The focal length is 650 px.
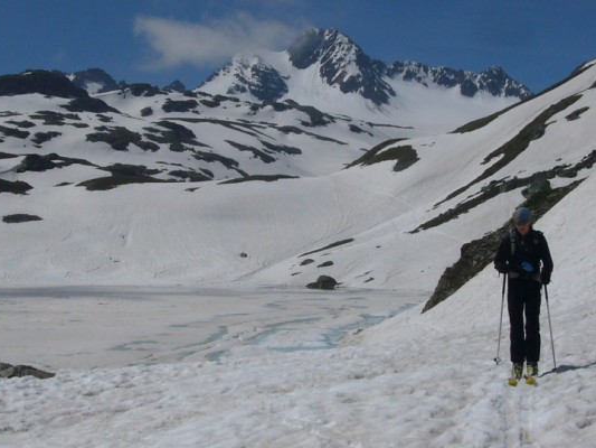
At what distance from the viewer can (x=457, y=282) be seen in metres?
28.5

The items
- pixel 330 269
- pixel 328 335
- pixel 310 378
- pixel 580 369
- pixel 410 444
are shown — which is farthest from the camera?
pixel 330 269

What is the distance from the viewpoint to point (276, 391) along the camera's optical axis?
10822 millimetres

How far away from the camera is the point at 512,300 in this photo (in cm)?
998

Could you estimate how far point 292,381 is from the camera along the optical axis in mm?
11314

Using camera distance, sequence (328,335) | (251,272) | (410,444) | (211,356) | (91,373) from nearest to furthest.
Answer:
(410,444) < (91,373) < (211,356) < (328,335) < (251,272)

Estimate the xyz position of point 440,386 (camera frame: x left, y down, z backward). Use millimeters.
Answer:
(-2086, 2393, -9624)

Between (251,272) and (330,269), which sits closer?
(330,269)

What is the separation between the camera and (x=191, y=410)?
398 inches

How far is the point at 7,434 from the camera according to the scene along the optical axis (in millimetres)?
10050

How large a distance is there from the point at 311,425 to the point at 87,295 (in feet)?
167

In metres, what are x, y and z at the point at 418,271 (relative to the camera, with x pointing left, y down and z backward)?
(-10.92, 4.30, -59.20)

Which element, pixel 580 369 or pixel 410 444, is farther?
pixel 580 369

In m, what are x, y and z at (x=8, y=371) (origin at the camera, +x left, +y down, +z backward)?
(7.58, 3.85, -16.83)

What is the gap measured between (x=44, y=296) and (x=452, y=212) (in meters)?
41.3

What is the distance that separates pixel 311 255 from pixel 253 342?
48077 mm

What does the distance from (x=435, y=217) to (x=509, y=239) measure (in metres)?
64.1

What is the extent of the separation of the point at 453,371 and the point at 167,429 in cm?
458

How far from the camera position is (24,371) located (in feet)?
55.1

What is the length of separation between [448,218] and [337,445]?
62124 mm

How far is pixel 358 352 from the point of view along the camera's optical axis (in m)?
14.0

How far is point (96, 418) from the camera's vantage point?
33.9 ft
